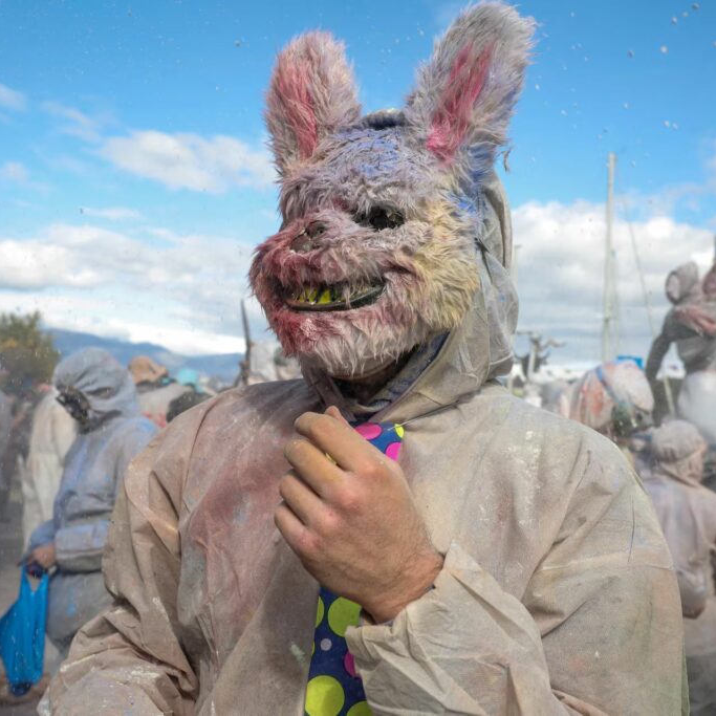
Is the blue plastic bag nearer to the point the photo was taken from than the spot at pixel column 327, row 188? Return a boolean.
False
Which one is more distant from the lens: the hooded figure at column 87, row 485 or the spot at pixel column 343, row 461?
The hooded figure at column 87, row 485
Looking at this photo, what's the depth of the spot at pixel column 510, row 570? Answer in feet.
5.0ft
